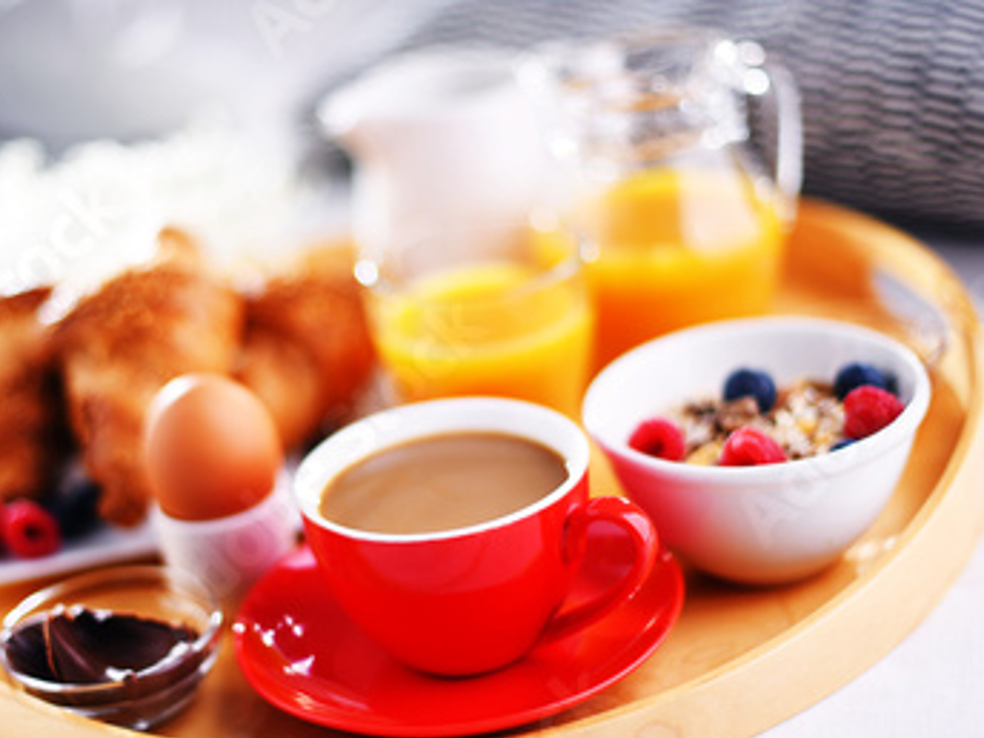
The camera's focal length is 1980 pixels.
distance from the red saucer at pixel (413,699) to the spot at pixel (862,173)? Round it. -> 0.42 metres
What's the distance to the small bowl of jam at pixel (115,645) from the camera position? Round it. -> 0.70 metres
Estimate the distance between the camera and the red coffee cup at pixel (476,562). Round it. -> 0.64 metres
